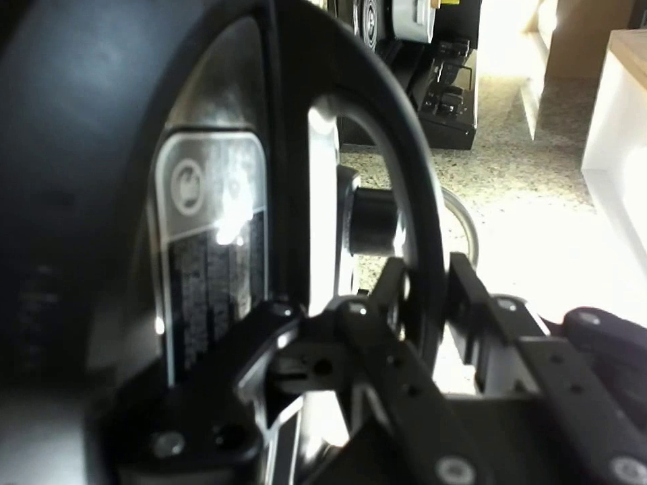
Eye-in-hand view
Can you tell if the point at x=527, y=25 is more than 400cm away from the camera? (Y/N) N
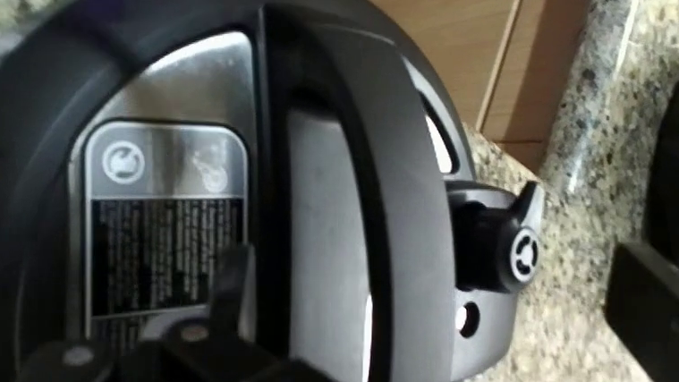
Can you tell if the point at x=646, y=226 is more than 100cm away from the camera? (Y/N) N
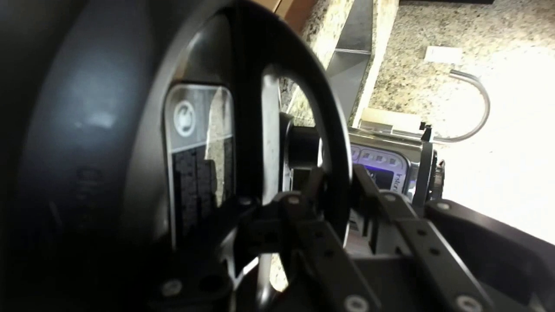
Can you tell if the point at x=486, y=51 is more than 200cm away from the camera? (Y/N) N
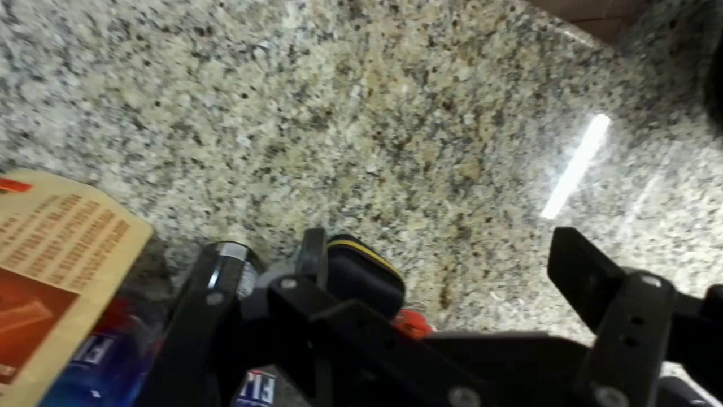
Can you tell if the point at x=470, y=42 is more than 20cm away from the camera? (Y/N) Y
